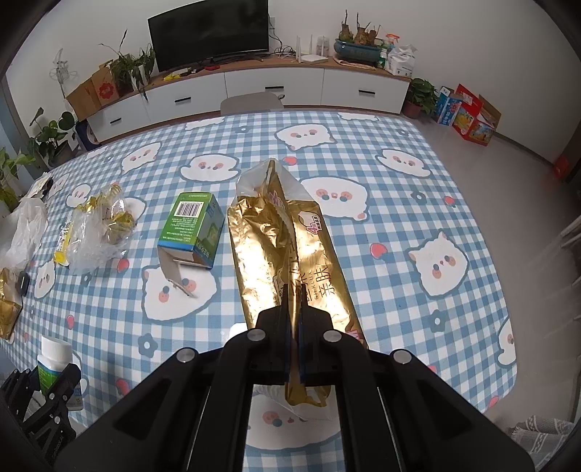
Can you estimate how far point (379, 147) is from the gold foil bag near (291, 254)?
around 34.4cm
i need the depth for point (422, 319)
around 21.9cm
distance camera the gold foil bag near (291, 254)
around 12.8cm
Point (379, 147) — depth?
around 37.7cm
